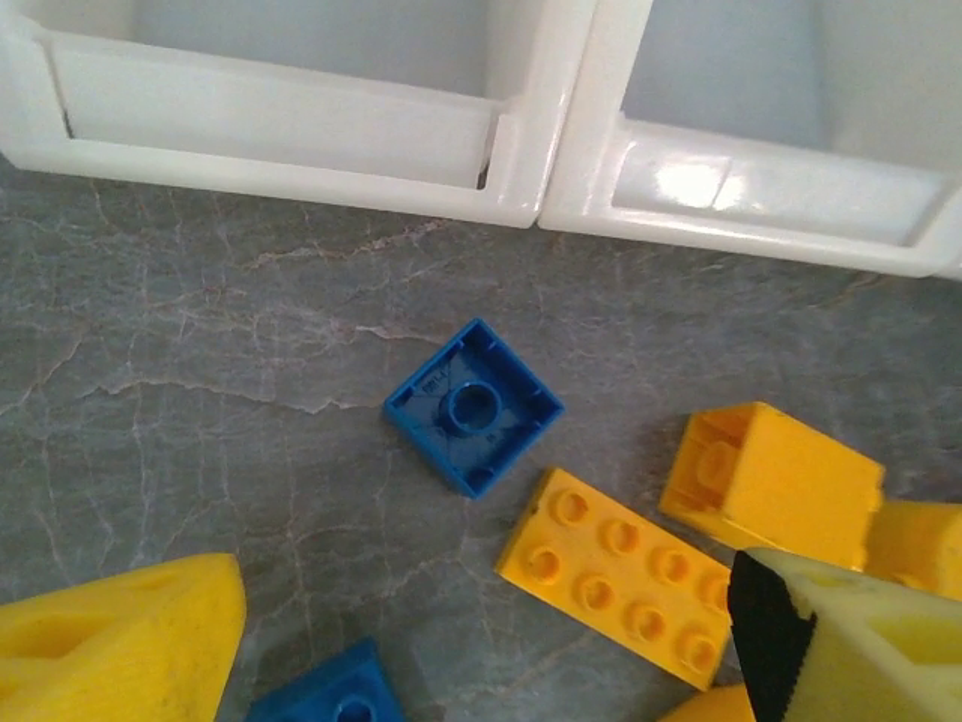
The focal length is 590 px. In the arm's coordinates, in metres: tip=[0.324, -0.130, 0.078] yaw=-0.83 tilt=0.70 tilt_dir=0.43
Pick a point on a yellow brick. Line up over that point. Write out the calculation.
Yellow brick: at (579, 552)
Spot straight below the gripper: (422, 543)
Gap right in the image ~ 0.040 m
Gap up in the image ~ -0.002 m
Image right, in the arm's axes = (cos(yaw), sin(yaw)) = (cos(-0.83), sin(-0.83)) = (0.675, -0.738)
Image up, in the arm's axes = (-sin(yaw), cos(yaw)) = (0.738, 0.675)
Move = gap right * image right + gap up * image up = 0.040 * (0.675, -0.738) + (-0.002) * (0.738, 0.675) = (0.026, -0.031) m
Target = tip + move = (0.324, -0.130) + (0.026, -0.031) = (0.350, -0.161) m
Distance to move = sqrt(0.026**2 + (-0.031)**2) = 0.040 m
Lined up before moving (within 0.02 m)? 0.040 >= 0.02, so no
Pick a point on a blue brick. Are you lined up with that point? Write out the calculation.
Blue brick: at (472, 406)
Spot straight below the gripper: (422, 543)
Gap right in the image ~ 0.011 m
Gap up in the image ~ 0.034 m
Image right, in the arm's axes = (cos(yaw), sin(yaw)) = (cos(-0.83), sin(-0.83)) = (0.675, -0.738)
Image up, in the arm's axes = (-sin(yaw), cos(yaw)) = (0.738, 0.675)
Move = gap right * image right + gap up * image up = 0.011 * (0.675, -0.738) + 0.034 * (0.738, 0.675) = (0.033, 0.015) m
Target = tip + move = (0.324, -0.130) + (0.033, 0.015) = (0.357, -0.115) m
Distance to move = sqrt(0.033**2 + 0.015**2) = 0.036 m
Lined up (within 0.02 m)? 0.036 >= 0.02, so no
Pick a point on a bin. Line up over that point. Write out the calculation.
Bin: at (415, 106)
Spot straight below the gripper: (422, 543)
Gap right in the image ~ -0.009 m
Gap up in the image ~ 0.096 m
Image right, in the arm's axes = (cos(yaw), sin(yaw)) = (cos(-0.83), sin(-0.83)) = (0.675, -0.738)
Image up, in the arm's axes = (-sin(yaw), cos(yaw)) = (0.738, 0.675)
Move = gap right * image right + gap up * image up = -0.009 * (0.675, -0.738) + 0.096 * (0.738, 0.675) = (0.065, 0.071) m
Target = tip + move = (0.324, -0.130) + (0.065, 0.071) = (0.389, -0.059) m
Distance to move = sqrt(0.065**2 + 0.071**2) = 0.096 m
Lined up before moving (within 0.02 m)? 0.096 >= 0.02, so no
